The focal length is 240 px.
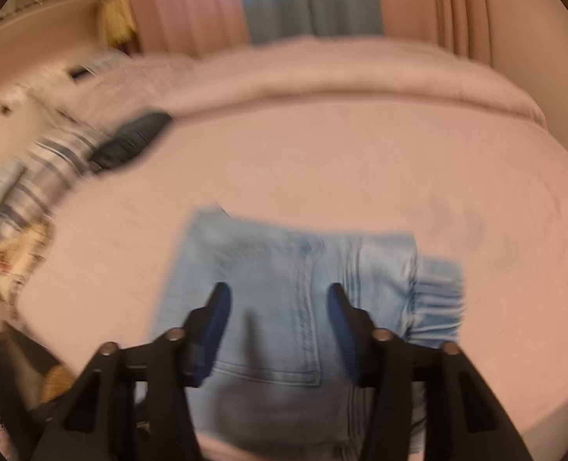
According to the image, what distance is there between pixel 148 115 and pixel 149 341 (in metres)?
0.595

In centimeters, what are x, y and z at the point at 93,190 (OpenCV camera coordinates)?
(-48.2, -10.1, 45.7)

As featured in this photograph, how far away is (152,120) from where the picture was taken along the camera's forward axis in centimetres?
51.9

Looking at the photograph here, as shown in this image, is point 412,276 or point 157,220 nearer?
point 412,276

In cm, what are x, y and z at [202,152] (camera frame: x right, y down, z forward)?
(-15.9, -15.3, 43.2)

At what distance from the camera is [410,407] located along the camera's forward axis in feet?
0.139

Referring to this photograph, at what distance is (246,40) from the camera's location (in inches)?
40.80

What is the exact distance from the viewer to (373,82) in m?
0.464

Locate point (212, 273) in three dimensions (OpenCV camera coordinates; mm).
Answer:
(-66, 40, 214)

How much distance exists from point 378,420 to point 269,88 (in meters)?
0.629

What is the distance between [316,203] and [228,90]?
1.533 feet

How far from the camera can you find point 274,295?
0.619 feet

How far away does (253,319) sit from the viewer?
0.589 feet

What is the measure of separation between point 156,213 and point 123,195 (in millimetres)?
148

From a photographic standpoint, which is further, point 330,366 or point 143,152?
point 143,152

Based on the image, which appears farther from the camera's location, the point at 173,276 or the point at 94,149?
the point at 94,149

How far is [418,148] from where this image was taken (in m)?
0.318

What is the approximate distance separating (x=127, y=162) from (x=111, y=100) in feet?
1.687

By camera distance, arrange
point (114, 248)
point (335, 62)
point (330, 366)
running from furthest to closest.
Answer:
point (335, 62) > point (114, 248) > point (330, 366)

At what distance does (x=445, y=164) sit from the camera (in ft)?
0.919

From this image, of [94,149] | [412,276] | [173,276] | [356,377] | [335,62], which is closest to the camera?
[356,377]

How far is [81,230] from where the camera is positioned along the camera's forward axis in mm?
344

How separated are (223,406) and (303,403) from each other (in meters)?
0.060
